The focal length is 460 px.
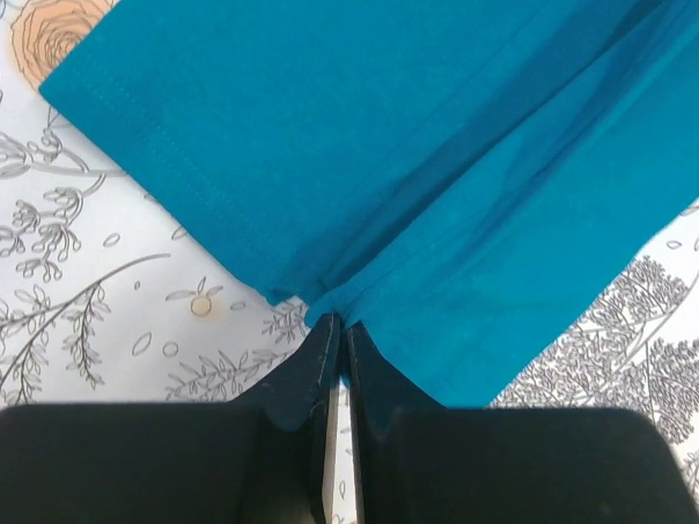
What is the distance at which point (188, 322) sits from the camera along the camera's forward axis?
0.181 meters

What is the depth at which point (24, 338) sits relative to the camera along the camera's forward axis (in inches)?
6.87

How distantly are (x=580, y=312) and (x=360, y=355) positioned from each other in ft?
0.449

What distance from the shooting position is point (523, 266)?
0.188m

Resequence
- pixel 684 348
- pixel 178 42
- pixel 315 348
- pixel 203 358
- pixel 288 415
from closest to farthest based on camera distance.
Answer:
1. pixel 288 415
2. pixel 315 348
3. pixel 178 42
4. pixel 203 358
5. pixel 684 348

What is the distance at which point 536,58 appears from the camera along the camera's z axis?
6.93 inches

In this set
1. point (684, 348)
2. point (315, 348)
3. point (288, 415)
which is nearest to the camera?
point (288, 415)

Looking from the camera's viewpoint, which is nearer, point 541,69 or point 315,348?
point 315,348

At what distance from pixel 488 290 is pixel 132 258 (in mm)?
142

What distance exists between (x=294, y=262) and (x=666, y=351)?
0.178m

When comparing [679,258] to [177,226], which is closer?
[177,226]

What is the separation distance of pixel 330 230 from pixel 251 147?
0.043 meters

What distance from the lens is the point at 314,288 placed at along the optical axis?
0.588ft

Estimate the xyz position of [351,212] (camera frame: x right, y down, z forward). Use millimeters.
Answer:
(1, -19, 177)

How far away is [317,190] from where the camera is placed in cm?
17.4

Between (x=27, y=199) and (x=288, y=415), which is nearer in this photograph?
(x=288, y=415)

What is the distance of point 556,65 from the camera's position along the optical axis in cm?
17.7

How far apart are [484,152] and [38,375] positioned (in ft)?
0.649

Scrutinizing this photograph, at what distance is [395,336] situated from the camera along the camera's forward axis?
18.7 centimetres

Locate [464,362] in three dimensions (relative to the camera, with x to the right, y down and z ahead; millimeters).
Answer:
(49, 43, 193)

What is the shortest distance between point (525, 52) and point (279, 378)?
0.157 meters

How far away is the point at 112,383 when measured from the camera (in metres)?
0.182

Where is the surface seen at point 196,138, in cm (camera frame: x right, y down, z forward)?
(-5.6, -4.5, 16.4)
